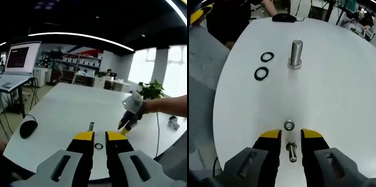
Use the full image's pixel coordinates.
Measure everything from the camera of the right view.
In terms of distance to the camera, which is greater: the white round table at (345, 89) or the small shiny metal washer at (289, 125)? Use a full sentence. In terms of distance to the camera, between the white round table at (345, 89) and the small shiny metal washer at (289, 125) the larger belongs to the white round table.
From the short silver bolt at (292, 150), how far is the white round table at (345, 89)? Use a full sentence. Measured in 3D, the distance from the short silver bolt at (292, 150) to the white round table at (345, 89) is 18.4 centimetres.
Give your best guess for how wide the small shiny metal washer at (289, 125) is. Use a full sentence. Edge to edge, the small shiny metal washer at (289, 125) spans 1.9 centimetres.
Order the short silver bolt at (292, 150) and the upright silver threaded stud at (295, 53) by distance to the camera: which is closest? Use a full sentence. Of the short silver bolt at (292, 150) and the upright silver threaded stud at (295, 53), the camera is closer to the short silver bolt.
